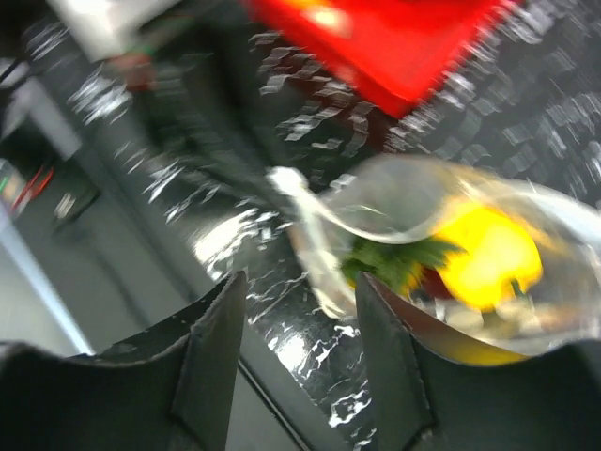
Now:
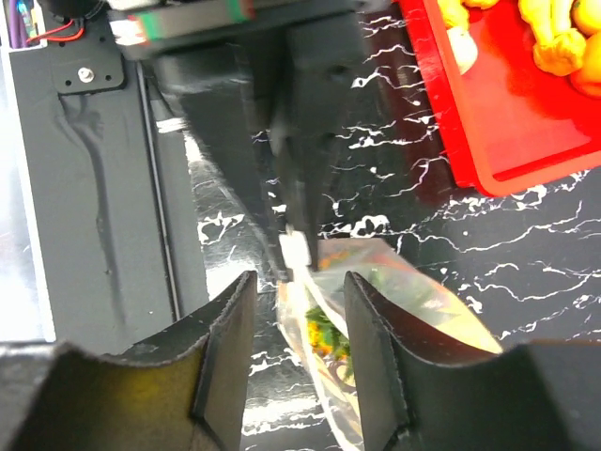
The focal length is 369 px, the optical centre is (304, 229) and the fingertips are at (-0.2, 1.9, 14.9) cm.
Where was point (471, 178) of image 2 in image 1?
[397, 101]
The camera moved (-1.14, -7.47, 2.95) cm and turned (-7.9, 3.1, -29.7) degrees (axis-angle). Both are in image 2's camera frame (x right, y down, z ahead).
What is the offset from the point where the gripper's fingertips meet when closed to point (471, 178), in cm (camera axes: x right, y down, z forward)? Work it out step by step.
Match in image 1: (397, 101)
Lens distortion: small
With the camera's turn undone = (397, 101) rotated by (7.9, -3.1, 29.7) degrees = (446, 107)
Disparity in y = 107 - 178 = -71 px
Pixels from centre = 107 - 229 = -122 px
Depth = (focal length * move down - pixels from centre * move ahead) / disparity = (369 * (-7.47) - (-122) * 2.95) / (-71) = (-2756.43 - (-359.9)) / (-71) = -2396.53 / (-71) = 33.8 cm
Right of the camera ~ 15.5 cm
Down from the camera ~ -4.7 cm
Offset = (right, down, depth) - fingertips = (15.5, -4.7, 33.8) - (-0.2, 1.9, 14.9) = (15.7, -6.6, 18.9) cm
Would the fingertips close on that exact spot? no
